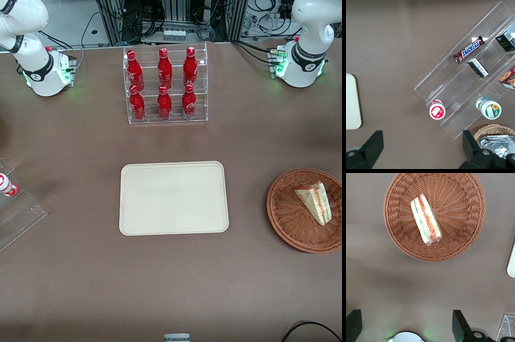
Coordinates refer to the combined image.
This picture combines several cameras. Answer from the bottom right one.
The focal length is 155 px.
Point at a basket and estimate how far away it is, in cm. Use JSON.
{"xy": [462, 224], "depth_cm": 49.8}
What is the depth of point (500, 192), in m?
0.456
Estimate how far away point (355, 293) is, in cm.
65.3
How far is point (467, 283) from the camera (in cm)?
58.9
